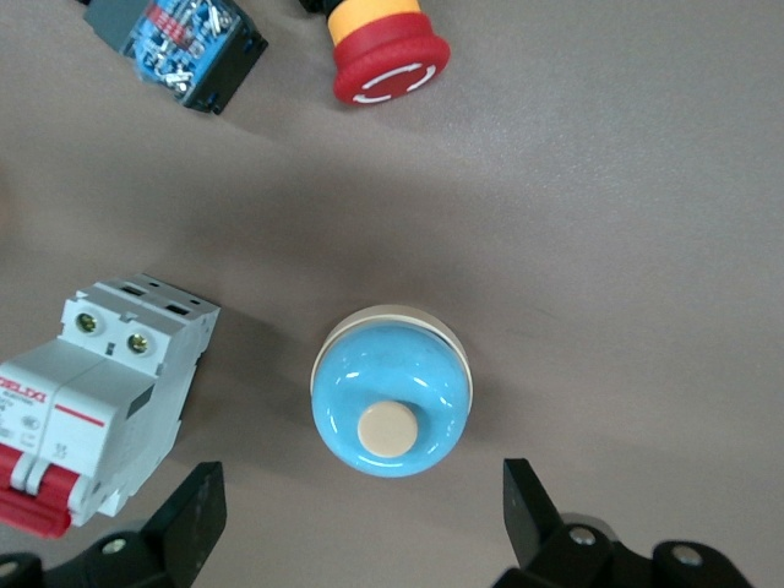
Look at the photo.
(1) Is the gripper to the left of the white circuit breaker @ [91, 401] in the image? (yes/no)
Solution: no
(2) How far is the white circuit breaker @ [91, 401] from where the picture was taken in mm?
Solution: 136 mm
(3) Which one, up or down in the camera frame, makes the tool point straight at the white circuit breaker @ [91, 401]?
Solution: up
